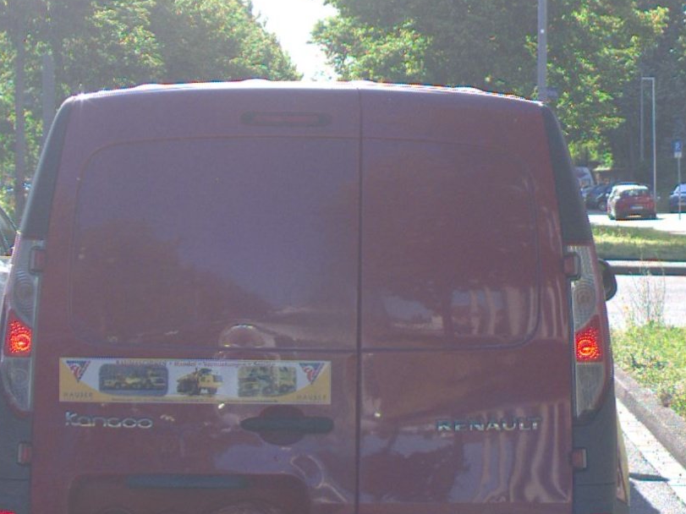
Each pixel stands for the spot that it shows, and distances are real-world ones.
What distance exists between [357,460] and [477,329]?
0.46m

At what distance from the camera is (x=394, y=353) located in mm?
7474

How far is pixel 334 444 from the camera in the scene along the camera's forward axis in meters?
7.46

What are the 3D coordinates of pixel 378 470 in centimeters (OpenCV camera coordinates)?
(9, 55, 756)

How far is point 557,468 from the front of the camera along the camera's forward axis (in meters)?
7.53

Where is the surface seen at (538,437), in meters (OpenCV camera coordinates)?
(0.51, 0.46, 7.52)

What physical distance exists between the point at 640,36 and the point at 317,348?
61.1m

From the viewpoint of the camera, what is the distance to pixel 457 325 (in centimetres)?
749

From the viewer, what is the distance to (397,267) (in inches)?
295

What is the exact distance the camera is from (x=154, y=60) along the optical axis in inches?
3043

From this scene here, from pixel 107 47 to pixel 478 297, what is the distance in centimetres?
6429

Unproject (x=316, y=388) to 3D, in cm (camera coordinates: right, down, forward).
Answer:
(-7, 34, 748)

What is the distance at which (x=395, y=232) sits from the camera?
7.48 m

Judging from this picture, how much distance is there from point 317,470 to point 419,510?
0.28 metres

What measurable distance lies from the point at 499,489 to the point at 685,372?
43.1 ft

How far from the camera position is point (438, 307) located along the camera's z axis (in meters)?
7.50

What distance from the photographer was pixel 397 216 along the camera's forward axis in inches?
295

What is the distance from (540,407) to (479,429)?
168mm
